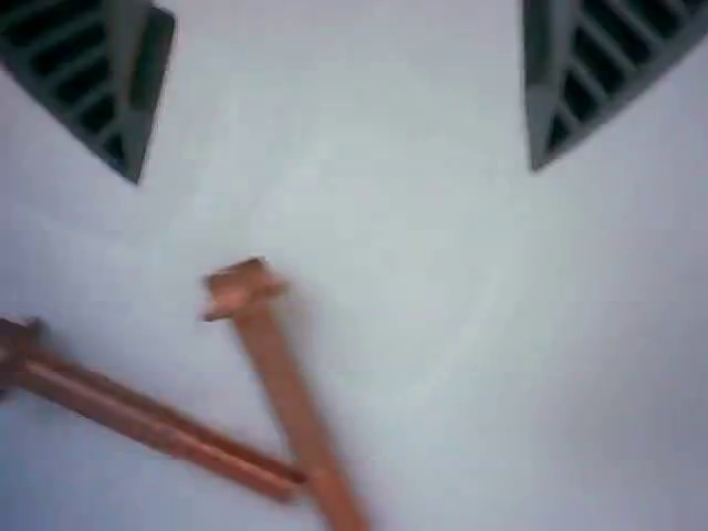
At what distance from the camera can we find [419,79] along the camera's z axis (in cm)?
23.8

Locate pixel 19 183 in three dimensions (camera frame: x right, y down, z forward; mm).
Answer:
(-148, -35, 232)

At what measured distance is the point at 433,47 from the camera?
238 mm

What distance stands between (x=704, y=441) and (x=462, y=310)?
13.5 centimetres

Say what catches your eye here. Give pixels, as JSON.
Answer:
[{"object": "bolts", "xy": [260, 365]}]

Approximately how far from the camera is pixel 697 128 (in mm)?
241

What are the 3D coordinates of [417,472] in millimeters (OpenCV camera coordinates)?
(36, 102, 241)

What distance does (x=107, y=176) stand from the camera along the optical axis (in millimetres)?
234

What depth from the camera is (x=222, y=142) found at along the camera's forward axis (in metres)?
0.235

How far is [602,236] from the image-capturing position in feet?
0.791

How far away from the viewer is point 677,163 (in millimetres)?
241

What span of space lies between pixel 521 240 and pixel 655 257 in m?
0.065

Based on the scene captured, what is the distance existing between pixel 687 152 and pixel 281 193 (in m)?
0.195

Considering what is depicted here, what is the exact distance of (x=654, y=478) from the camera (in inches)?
9.60

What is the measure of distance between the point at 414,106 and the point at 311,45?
56mm
